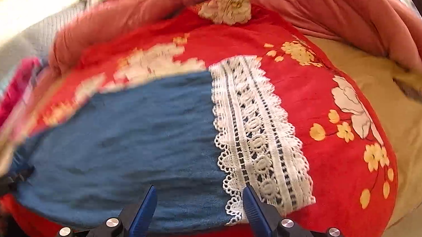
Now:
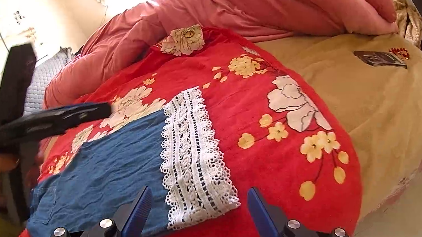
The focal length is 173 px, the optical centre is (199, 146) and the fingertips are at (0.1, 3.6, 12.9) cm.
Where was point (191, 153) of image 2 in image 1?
[265, 132]
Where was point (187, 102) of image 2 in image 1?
[245, 69]
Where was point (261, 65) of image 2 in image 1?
[315, 58]
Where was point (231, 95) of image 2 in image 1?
[292, 77]
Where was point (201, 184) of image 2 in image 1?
[285, 177]
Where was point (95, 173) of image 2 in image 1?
[105, 130]
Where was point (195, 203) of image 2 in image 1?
[270, 199]
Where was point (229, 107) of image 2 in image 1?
[292, 90]
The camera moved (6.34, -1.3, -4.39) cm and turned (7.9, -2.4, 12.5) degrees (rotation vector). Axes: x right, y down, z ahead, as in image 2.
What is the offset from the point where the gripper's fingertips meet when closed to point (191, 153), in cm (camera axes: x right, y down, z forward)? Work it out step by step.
Match in image 1: (265, 132)
Lens distortion: small
Without the rotation = (265, 132) rotated by (-7.9, 2.4, -12.5) degrees = (271, 141)
Shift in x = 271 - 191 = 80 px
Pixels from centre = 271 - 199 = 72 px
Depth = (focal length * move right - pixels from centre * move ahead) / shift = (173 * 6.34 - 72 * (-4.39)) / 80 = (1096.82 - (-316.08)) / 80 = 1412.9 / 80 = 17.7 cm
Right of the camera = (x - centre x) * depth / focal length = (191 - 199) * 17.7 / 173 = -0.8 cm
Down from the camera = (y - centre y) * depth / focal length = (153 - 146) * 17.7 / 173 = 0.7 cm
From the fingertips = (right, down, depth) - fingertips = (-0.8, 0.7, 17.7) - (0.1, 3.6, 12.9) = (-0.9, -2.9, 4.8) cm
Between the fingers? no
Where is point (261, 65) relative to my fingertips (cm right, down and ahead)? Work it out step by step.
Match in image 1: (315, 58)
Lens distortion: too large to triangulate
Depth ~ 28.0 cm
Right of the camera ~ 11.4 cm
Down from the camera ~ -14.9 cm
From the fingertips = (right, down, depth) - fingertips = (11.4, -14.9, 28.0) - (0.1, 3.6, 12.9) = (11.3, -18.5, 15.1) cm
Between the fingers? no
